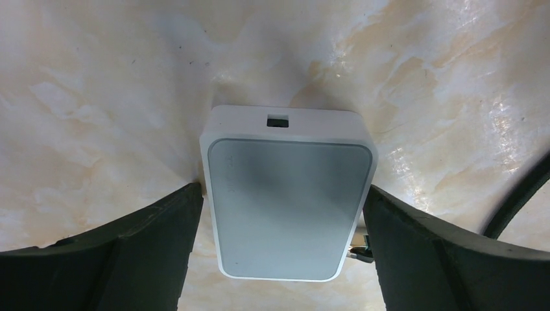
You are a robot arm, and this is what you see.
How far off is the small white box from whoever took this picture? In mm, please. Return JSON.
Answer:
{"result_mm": 111}
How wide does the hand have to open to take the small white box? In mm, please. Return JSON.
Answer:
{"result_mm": 67}
